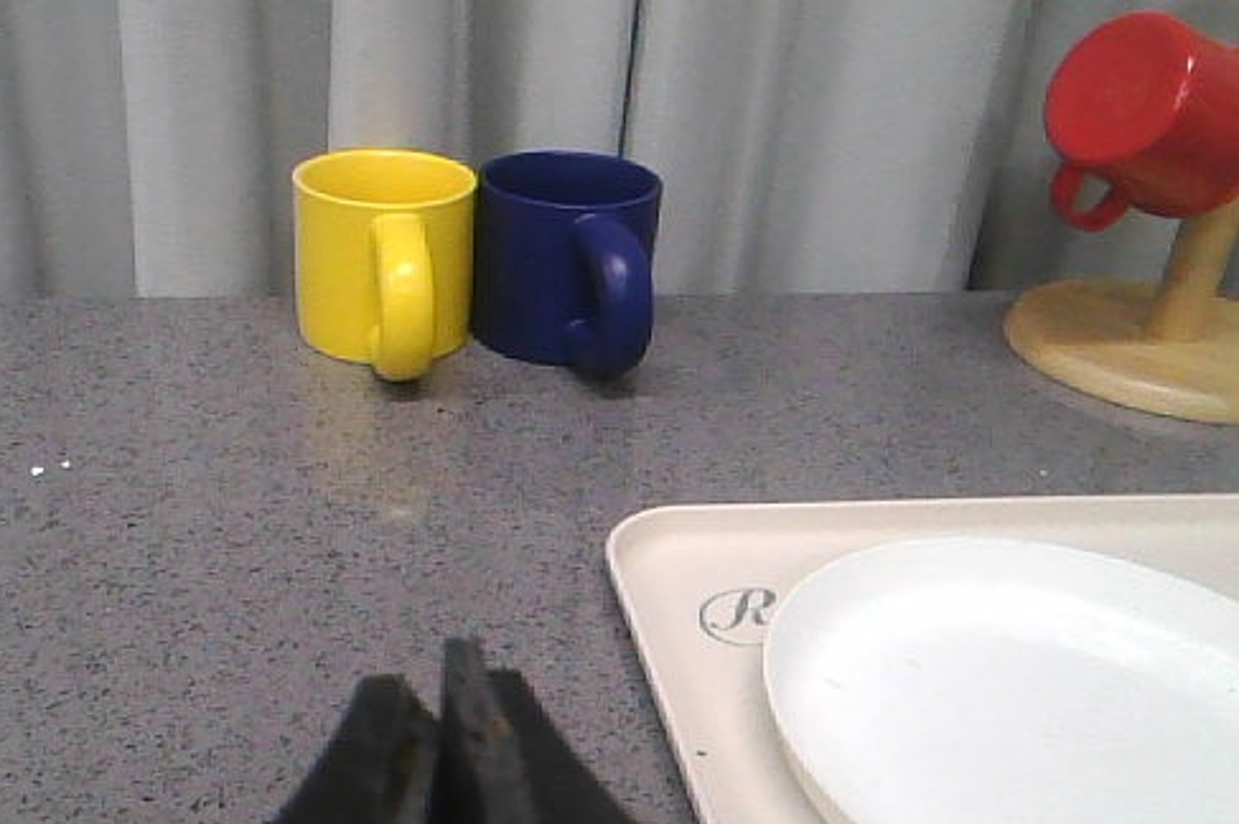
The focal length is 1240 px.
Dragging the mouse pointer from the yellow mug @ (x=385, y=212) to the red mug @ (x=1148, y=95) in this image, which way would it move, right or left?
right
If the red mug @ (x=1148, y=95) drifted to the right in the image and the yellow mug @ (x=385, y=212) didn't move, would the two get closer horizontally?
no
